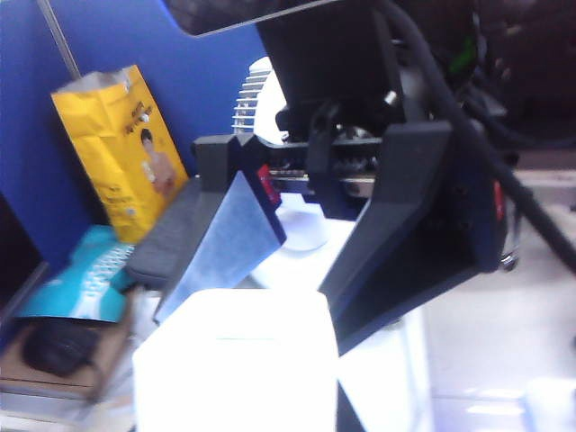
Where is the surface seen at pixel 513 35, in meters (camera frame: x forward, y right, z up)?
(0.194, 0.103, 0.086)

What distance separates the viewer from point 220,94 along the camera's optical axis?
0.721 metres

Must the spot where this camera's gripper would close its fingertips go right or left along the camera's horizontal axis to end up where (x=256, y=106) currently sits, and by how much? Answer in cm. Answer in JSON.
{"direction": "left", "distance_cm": 3.5}

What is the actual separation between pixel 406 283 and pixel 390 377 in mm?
445

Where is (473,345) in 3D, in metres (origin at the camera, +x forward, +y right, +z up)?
(1.362, 0.591, -0.425)

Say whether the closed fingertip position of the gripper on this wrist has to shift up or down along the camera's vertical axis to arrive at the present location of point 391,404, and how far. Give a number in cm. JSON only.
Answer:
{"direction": "down", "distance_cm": 19.1}

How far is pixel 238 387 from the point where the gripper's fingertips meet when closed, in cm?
3.8

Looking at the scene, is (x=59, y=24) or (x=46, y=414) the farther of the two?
(x=59, y=24)

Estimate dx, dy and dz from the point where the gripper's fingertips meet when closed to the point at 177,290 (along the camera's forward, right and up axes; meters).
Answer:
(0.048, -0.032, 0.012)

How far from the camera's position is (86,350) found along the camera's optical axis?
562 mm

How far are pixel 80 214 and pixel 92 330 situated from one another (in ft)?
0.864

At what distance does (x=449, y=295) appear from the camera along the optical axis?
1531 millimetres

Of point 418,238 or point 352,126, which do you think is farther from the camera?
point 352,126

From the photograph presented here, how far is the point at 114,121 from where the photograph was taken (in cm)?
62.3

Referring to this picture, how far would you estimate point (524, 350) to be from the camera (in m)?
1.327

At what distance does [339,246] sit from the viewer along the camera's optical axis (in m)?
0.597

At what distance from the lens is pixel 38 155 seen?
2.172ft

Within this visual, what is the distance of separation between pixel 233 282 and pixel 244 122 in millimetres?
351

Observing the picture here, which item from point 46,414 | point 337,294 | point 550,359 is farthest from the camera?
point 550,359

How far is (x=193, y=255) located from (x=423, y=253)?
8.3cm

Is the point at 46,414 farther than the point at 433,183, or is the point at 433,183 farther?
the point at 46,414

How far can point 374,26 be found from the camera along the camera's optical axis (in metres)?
0.147

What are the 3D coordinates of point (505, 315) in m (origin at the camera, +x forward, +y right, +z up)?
(1.436, 0.733, -0.345)

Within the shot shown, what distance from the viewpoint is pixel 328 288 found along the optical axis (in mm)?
114

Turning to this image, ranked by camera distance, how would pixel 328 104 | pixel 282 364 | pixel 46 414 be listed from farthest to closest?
pixel 46 414
pixel 328 104
pixel 282 364

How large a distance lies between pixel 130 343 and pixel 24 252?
214 millimetres

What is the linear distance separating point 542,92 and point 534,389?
0.409m
